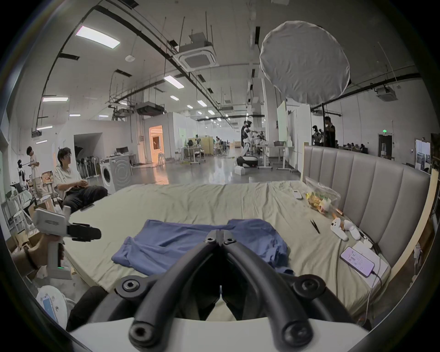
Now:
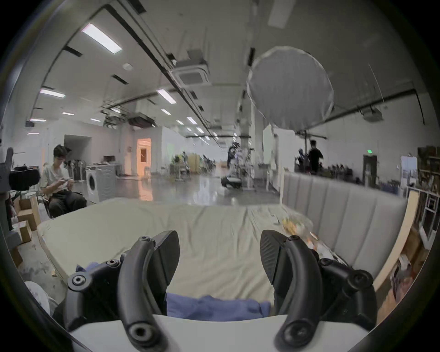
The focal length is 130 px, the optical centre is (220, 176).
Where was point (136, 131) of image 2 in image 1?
[146, 120]
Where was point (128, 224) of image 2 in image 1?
[147, 208]
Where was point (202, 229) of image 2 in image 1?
[225, 207]
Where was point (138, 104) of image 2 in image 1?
[145, 94]
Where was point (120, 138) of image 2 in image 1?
[131, 129]
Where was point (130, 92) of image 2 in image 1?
[135, 83]
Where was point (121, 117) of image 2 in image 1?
[129, 108]
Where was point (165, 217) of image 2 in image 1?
[185, 198]
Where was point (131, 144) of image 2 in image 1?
[143, 133]
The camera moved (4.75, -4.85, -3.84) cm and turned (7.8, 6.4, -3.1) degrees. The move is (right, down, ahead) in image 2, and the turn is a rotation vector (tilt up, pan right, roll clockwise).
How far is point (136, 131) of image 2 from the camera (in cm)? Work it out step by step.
In image 1: (146, 120)
Lens distortion: too large to triangulate
Depth by eye ≈ 660.7 cm
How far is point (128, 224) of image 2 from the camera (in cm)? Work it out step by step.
In image 1: (147, 208)
Lens distortion: too large to triangulate
Depth by eye ≈ 75.4 cm
